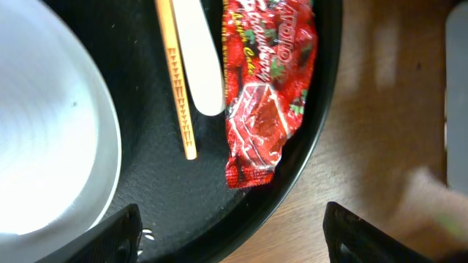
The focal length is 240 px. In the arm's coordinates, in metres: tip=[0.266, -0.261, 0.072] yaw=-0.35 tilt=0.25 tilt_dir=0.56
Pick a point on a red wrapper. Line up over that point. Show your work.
Red wrapper: at (267, 88)
Where the gripper would land: (216, 149)
Error right in the image ~ 0.031 m
Error up in the image ~ 0.045 m
Image right, in the arm's axes = (cos(yaw), sin(yaw)) = (cos(-0.35), sin(-0.35)) = (0.939, -0.343)
Image up, in the arm's axes = (-sin(yaw), cos(yaw)) = (0.343, 0.939)
Move = error right * image right + error up * image up = 0.031 * (0.939, -0.343) + 0.045 * (0.343, 0.939) = (0.045, 0.032) m
Goal = tip + move = (0.266, -0.261) + (0.045, 0.032) = (0.311, -0.229) m
Distance to move = sqrt(0.045**2 + 0.032**2) = 0.055 m
Lined up before moving (within 0.02 m)? 0.055 >= 0.02, so no
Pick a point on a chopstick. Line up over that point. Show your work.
Chopstick: at (177, 81)
Where the gripper would land: (216, 149)
Error right in the image ~ -0.024 m
Error up in the image ~ 0.050 m
Image right, in the arm's axes = (cos(yaw), sin(yaw)) = (cos(-0.35), sin(-0.35)) = (0.939, -0.343)
Image up, in the arm's axes = (-sin(yaw), cos(yaw)) = (0.343, 0.939)
Move = error right * image right + error up * image up = -0.024 * (0.939, -0.343) + 0.050 * (0.343, 0.939) = (-0.005, 0.055) m
Goal = tip + move = (0.266, -0.261) + (-0.005, 0.055) = (0.261, -0.206) m
Distance to move = sqrt((-0.005)**2 + 0.055**2) = 0.055 m
Lined up before moving (within 0.02 m)? 0.055 >= 0.02, so no
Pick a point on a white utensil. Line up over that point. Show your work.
White utensil: at (201, 58)
Where the gripper would land: (216, 149)
Error right in the image ~ -0.010 m
Error up in the image ~ 0.062 m
Image right, in the arm's axes = (cos(yaw), sin(yaw)) = (cos(-0.35), sin(-0.35)) = (0.939, -0.343)
Image up, in the arm's axes = (-sin(yaw), cos(yaw)) = (0.343, 0.939)
Move = error right * image right + error up * image up = -0.010 * (0.939, -0.343) + 0.062 * (0.343, 0.939) = (0.012, 0.062) m
Goal = tip + move = (0.266, -0.261) + (0.012, 0.062) = (0.278, -0.199) m
Distance to move = sqrt(0.012**2 + 0.062**2) = 0.063 m
Lined up before moving (within 0.02 m)? 0.063 >= 0.02, so no
